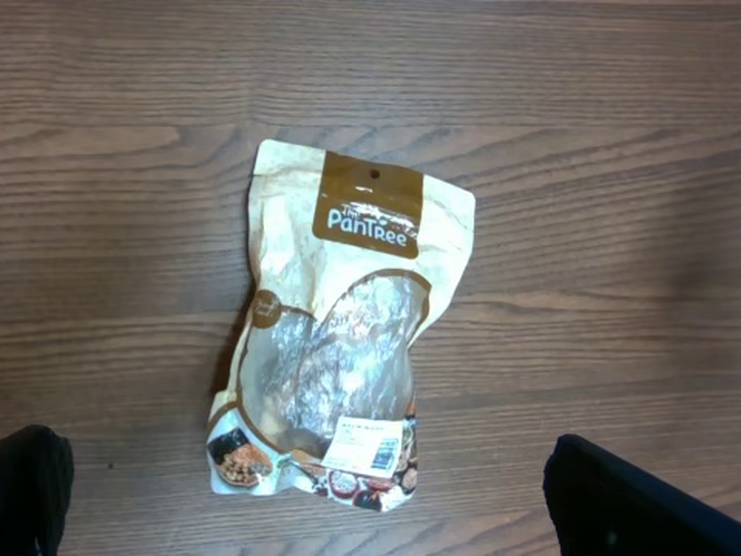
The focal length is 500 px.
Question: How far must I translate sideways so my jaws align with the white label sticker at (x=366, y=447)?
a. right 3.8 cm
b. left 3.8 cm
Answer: a.

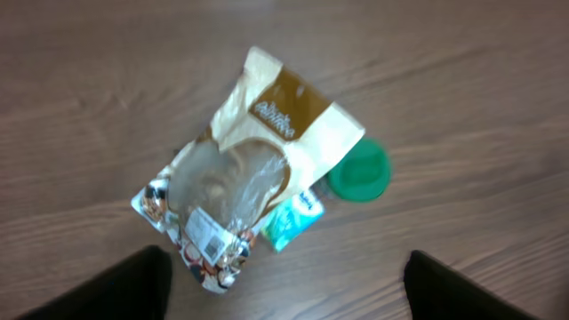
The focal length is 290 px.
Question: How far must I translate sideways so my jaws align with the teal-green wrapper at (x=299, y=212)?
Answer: right 1.5 cm

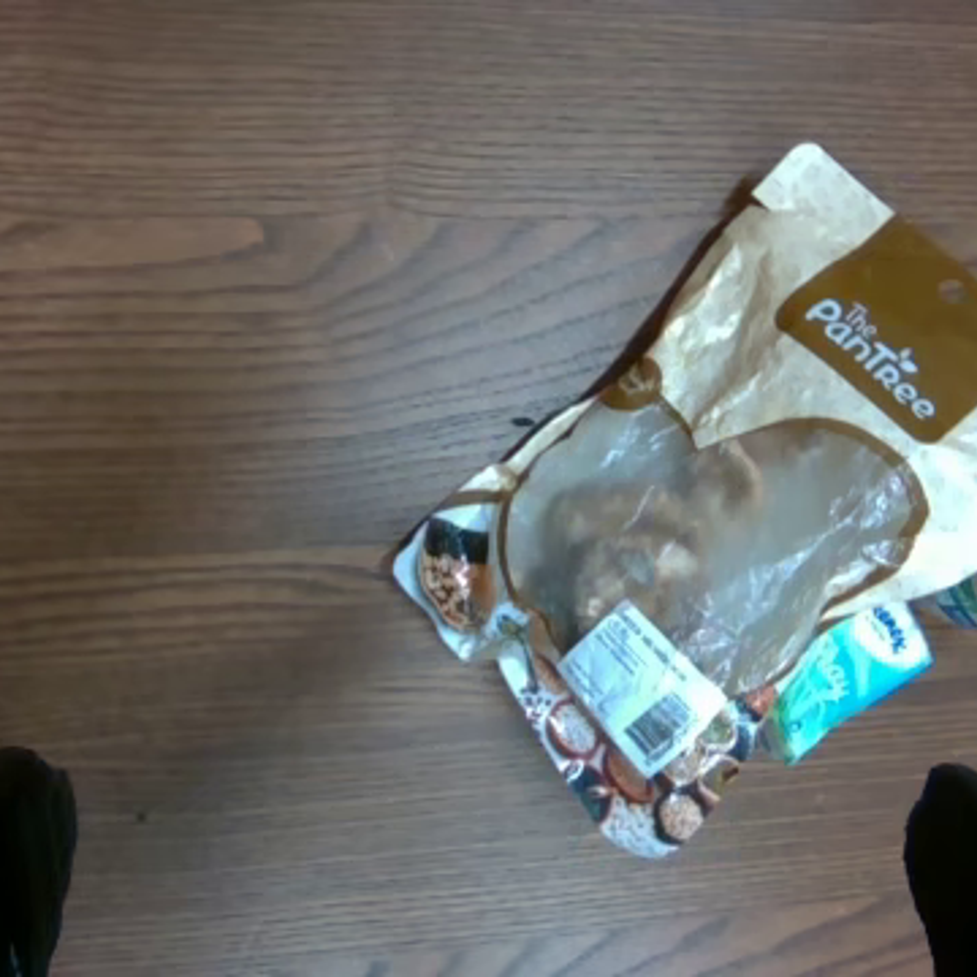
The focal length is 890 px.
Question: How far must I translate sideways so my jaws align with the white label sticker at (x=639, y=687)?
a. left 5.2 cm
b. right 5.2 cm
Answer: b.

